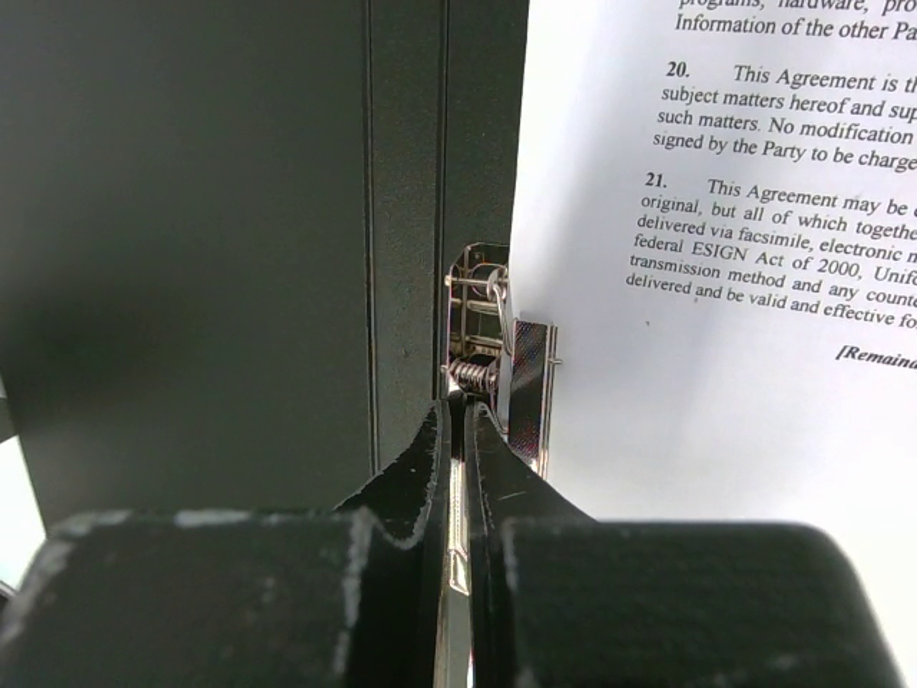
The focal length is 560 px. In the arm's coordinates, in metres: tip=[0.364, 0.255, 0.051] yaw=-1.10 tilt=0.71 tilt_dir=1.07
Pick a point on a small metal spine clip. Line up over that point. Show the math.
Small metal spine clip: at (485, 357)
Spot straight below the gripper: (480, 395)
Gap right in the picture ≈ 0.007 m
Gap up in the picture ≈ 0.016 m
Picture right, in the arm's axes = (cos(yaw), sin(yaw)) = (cos(-1.10), sin(-1.10)) = (0.454, -0.891)
Picture up, in the arm's axes = (-sin(yaw), cos(yaw)) = (0.891, 0.454)
Move = gap right × picture right + gap up × picture up = 0.007 × (0.454, -0.891) + 0.016 × (0.891, 0.454) = (0.017, 0.001) m
Target = tip + move = (0.364, 0.255) + (0.017, 0.001) = (0.381, 0.256) m
Distance to move = √(0.017² + 0.001²) = 0.017 m
Lined up already (within 0.02 m)? 0.017 < 0.02, so yes
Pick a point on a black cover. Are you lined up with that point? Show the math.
Black cover: at (186, 244)
Spot straight below the gripper: (480, 395)
Gap right in the picture ≈ -0.109 m
Gap up in the picture ≈ 0.037 m
Picture right, in the arm's axes = (cos(yaw), sin(yaw)) = (cos(-1.10), sin(-1.10)) = (0.454, -0.891)
Picture up, in the arm's axes = (-sin(yaw), cos(yaw)) = (0.891, 0.454)
Move = gap right × picture right + gap up × picture up = -0.109 × (0.454, -0.891) + 0.037 × (0.891, 0.454) = (-0.017, 0.114) m
Target = tip + move = (0.364, 0.255) + (-0.017, 0.114) = (0.347, 0.369) m
Distance to move = √((-0.017)² + 0.114²) = 0.115 m
Lined up (within 0.02 m)? 0.115 ≥ 0.02, so no
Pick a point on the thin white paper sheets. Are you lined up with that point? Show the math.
Thin white paper sheets: at (717, 430)
Spot straight below the gripper: (480, 395)
Gap right in the picture ≈ 0.063 m
Gap up in the picture ≈ 0.002 m
Picture right, in the arm's axes = (cos(yaw), sin(yaw)) = (cos(-1.10), sin(-1.10)) = (0.454, -0.891)
Picture up, in the arm's axes = (-sin(yaw), cos(yaw)) = (0.891, 0.454)
Move = gap right × picture right + gap up × picture up = 0.063 × (0.454, -0.891) + 0.002 × (0.891, 0.454) = (0.030, -0.055) m
Target = tip + move = (0.364, 0.255) + (0.030, -0.055) = (0.394, 0.200) m
Distance to move = √(0.030² + (-0.055)²) = 0.063 m
Lined up (within 0.02 m)? 0.063 ≥ 0.02, so no
